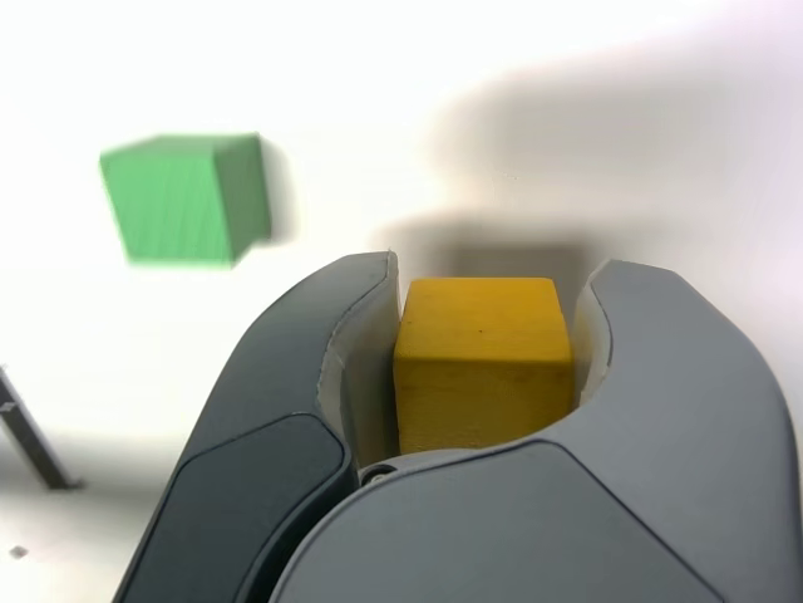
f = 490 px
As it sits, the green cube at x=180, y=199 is 4 cm tall.
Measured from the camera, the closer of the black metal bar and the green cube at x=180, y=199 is the green cube.
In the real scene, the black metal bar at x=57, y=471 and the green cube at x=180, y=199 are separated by 24 cm, point to point.
